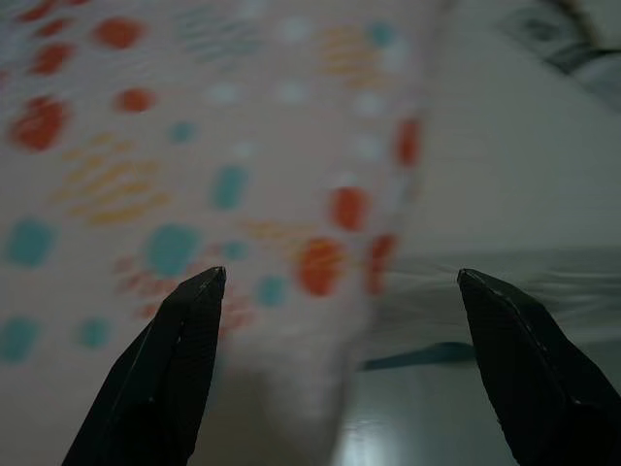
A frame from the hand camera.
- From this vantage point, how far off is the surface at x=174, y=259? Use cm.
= 22.3
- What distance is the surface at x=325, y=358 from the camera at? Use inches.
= 9.4
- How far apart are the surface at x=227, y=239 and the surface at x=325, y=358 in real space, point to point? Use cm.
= 9.5
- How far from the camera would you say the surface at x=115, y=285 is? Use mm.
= 216
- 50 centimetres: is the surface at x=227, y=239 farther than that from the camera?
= no
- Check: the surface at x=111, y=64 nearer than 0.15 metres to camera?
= no
